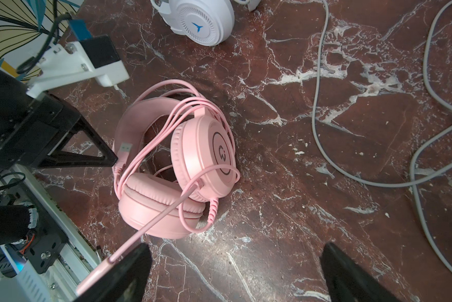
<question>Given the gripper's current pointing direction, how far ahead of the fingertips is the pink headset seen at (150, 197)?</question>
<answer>about 8.5 cm</answer>
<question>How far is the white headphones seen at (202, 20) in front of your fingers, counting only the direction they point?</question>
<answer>about 24.8 cm</answer>
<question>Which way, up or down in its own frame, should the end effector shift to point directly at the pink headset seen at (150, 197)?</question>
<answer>down</answer>
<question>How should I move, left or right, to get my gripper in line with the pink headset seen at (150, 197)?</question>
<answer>left</answer>
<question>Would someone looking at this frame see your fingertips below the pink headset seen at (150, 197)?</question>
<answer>yes</answer>
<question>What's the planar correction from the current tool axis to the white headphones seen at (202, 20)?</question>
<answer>left 4.4 cm and up 13.4 cm</answer>
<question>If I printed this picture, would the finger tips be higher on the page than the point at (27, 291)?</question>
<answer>yes</answer>
